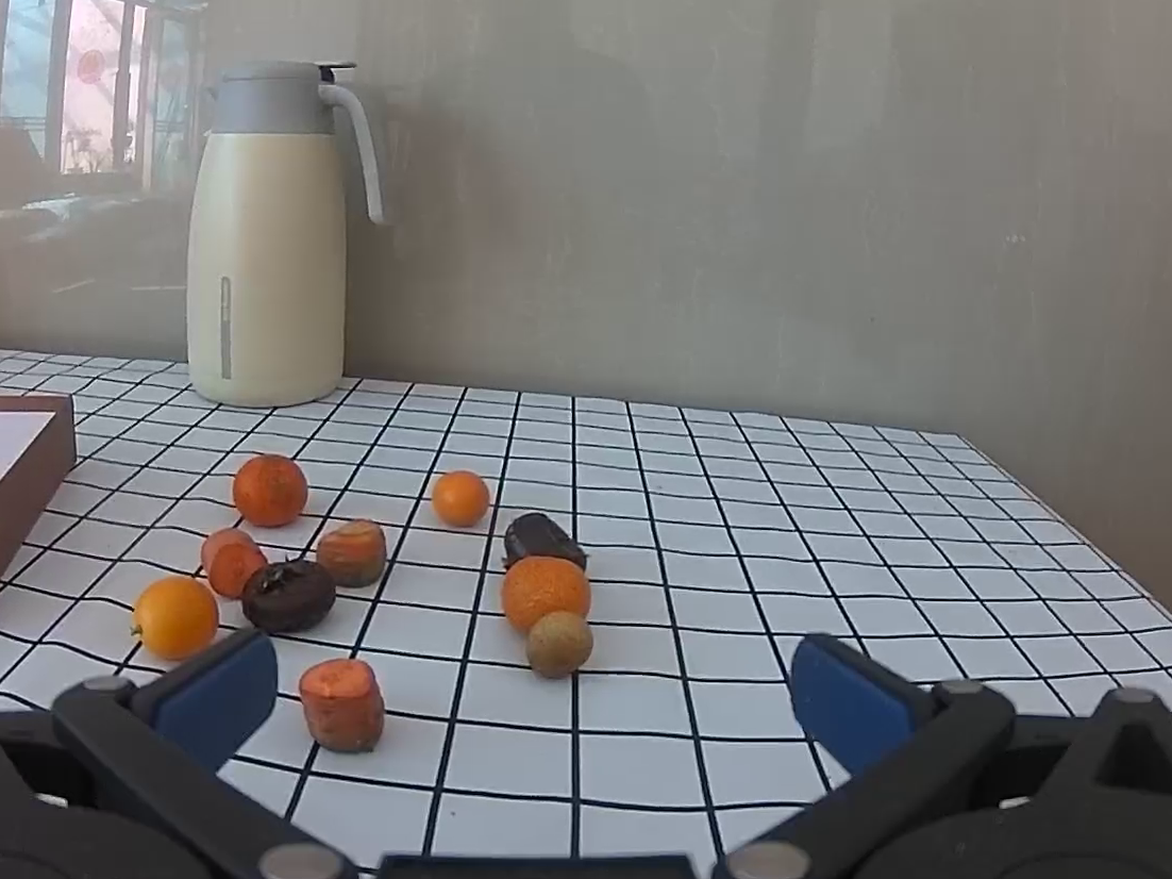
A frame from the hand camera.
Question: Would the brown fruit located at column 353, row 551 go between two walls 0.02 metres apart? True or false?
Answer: False

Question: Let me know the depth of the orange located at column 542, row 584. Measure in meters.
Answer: About 0.335 metres

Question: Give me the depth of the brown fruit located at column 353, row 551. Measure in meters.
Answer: About 0.365 metres

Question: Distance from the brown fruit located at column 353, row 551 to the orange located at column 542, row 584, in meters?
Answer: About 0.094 metres

